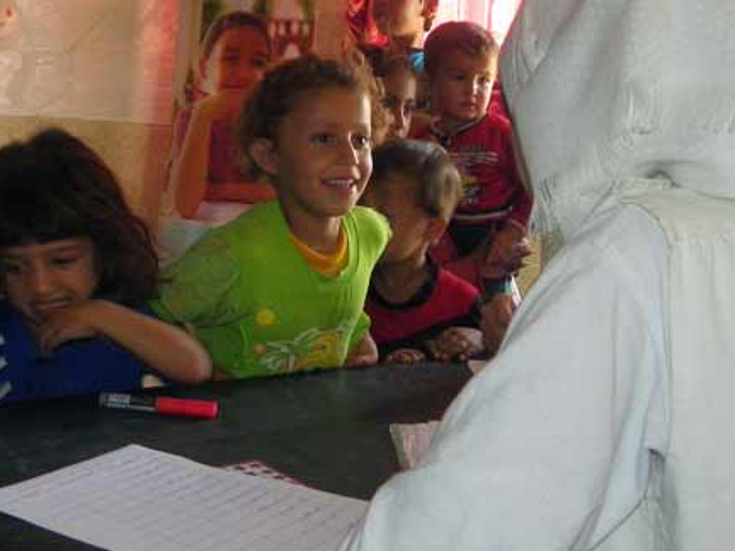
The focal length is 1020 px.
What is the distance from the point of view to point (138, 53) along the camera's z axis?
5.45m

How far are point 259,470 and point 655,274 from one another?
0.51m

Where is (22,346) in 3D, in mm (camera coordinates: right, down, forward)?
(-484, 98, 1434)

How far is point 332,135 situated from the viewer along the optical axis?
185 cm

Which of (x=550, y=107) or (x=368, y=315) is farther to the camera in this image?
(x=368, y=315)

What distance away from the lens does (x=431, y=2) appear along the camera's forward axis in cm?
360

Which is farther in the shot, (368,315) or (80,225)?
(368,315)

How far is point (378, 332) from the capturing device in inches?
85.0

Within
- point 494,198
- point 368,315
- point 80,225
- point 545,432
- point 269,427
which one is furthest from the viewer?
point 494,198

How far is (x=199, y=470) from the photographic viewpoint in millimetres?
1049

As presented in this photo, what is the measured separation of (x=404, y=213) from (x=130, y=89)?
143 inches

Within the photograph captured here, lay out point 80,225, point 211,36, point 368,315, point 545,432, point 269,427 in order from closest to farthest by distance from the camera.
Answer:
1. point 545,432
2. point 269,427
3. point 80,225
4. point 368,315
5. point 211,36

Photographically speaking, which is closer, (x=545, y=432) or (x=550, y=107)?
(x=545, y=432)

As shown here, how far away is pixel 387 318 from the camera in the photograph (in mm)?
2158

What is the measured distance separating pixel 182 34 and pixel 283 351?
12.1 ft

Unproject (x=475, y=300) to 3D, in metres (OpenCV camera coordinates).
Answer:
(0.24, 0.05, 2.24)

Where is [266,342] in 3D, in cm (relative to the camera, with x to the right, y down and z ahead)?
(-17, 11, 174)

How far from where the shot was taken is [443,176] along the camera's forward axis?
2203 millimetres

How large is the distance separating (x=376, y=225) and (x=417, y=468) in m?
1.32

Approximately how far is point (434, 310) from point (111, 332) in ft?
3.02

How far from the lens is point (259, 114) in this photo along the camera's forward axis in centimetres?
197

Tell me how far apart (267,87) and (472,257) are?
874 millimetres

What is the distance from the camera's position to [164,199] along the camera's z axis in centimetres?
497
